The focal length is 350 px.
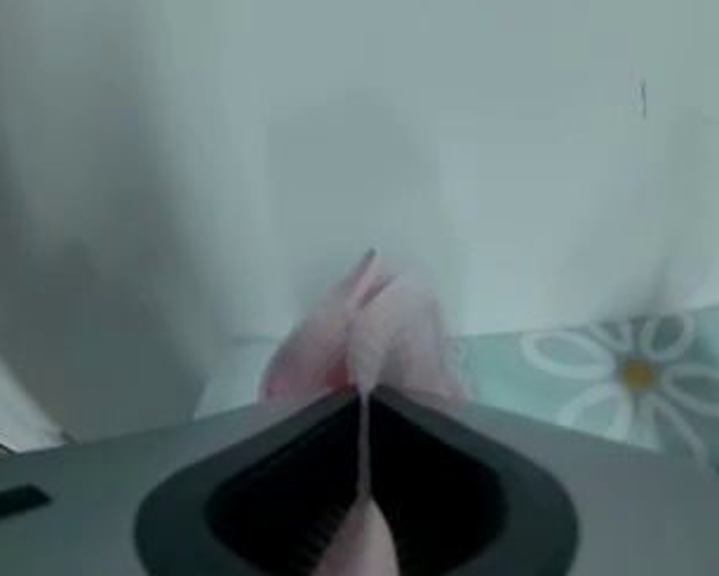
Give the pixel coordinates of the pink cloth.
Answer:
(365, 323)

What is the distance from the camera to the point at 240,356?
261mm

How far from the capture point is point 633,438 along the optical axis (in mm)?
192

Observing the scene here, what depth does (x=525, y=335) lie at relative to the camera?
248 millimetres

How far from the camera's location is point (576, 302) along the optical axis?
23.0 cm

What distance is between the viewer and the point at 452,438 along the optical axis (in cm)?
7.7
